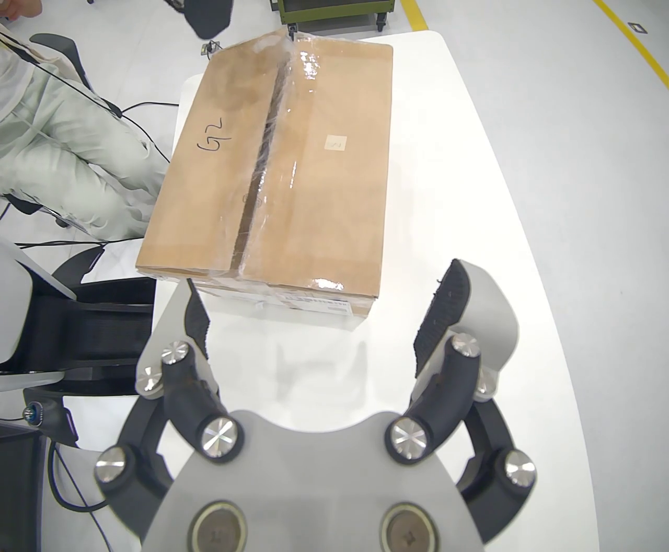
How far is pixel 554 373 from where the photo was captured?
0.30 m

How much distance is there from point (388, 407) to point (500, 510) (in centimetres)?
29.8

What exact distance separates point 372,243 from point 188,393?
0.574 feet

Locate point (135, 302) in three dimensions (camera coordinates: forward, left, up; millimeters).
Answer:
(724, 560, -105)

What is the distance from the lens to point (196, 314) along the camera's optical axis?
10.1 centimetres

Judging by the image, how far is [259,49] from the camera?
0.29m

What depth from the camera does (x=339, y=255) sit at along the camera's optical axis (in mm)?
212

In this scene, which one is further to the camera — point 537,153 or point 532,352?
point 537,153

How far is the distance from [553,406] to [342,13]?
5.889ft

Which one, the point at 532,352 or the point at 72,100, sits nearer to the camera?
the point at 532,352

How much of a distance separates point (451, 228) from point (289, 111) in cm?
27.6

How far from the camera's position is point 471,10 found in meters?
1.35

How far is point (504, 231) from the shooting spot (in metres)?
0.36

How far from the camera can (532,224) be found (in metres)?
0.97

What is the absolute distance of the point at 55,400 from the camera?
58.4cm

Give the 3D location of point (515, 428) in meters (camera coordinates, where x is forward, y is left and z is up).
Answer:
(0.290, -0.242, -0.204)

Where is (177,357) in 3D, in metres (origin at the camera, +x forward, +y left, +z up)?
(0.078, 0.047, -0.029)

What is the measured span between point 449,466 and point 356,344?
0.611ft

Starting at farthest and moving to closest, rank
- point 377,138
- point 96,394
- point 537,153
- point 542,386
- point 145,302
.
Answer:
point 537,153 > point 145,302 > point 96,394 > point 542,386 > point 377,138

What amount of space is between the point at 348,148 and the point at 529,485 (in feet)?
0.85

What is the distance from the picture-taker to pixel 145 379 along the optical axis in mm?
75

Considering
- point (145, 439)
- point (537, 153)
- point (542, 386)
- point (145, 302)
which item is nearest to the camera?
point (145, 439)

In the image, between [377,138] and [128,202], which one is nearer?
[377,138]
